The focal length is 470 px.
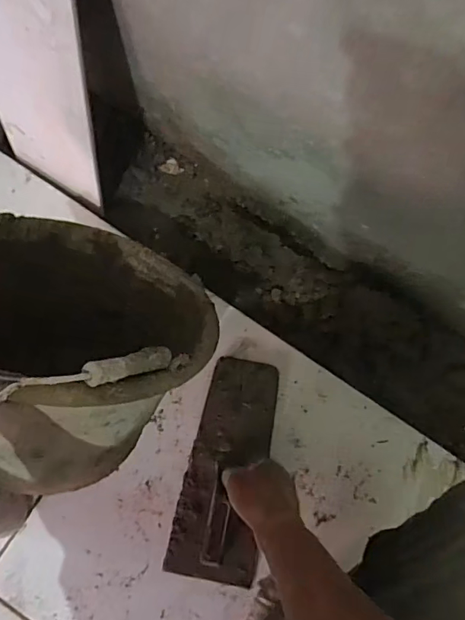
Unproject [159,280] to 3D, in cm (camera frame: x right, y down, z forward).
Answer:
(-9.1, -3.6, 58.6)

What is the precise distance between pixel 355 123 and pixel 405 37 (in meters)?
0.112

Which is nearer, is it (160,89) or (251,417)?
(160,89)

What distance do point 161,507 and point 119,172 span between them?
0.506 m

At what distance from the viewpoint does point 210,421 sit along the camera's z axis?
0.649 m

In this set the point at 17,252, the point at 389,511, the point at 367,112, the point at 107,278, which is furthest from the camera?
the point at 389,511

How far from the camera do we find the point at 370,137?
0.391 metres

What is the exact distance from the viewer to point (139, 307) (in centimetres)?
58.5

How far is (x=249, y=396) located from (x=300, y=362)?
3.45 inches

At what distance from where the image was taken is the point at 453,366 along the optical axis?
0.706m

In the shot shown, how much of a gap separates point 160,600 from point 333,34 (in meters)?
0.676

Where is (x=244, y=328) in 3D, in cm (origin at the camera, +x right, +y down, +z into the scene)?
(1.7, 2.6, 67.7)

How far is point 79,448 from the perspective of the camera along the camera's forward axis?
436mm

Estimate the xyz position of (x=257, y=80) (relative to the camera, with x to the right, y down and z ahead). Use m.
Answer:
(0.023, -0.208, 0.427)

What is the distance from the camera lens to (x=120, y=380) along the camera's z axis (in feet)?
1.212

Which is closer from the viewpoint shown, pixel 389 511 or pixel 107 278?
pixel 107 278

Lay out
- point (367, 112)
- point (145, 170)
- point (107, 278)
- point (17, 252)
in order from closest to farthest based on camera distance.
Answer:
point (367, 112), point (17, 252), point (107, 278), point (145, 170)

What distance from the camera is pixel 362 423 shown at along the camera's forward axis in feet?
2.168

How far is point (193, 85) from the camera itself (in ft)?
1.678

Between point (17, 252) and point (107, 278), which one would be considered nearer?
point (17, 252)

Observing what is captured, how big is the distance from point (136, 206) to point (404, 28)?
54.4 centimetres

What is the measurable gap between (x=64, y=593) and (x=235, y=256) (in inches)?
20.40

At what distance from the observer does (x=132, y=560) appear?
641 millimetres
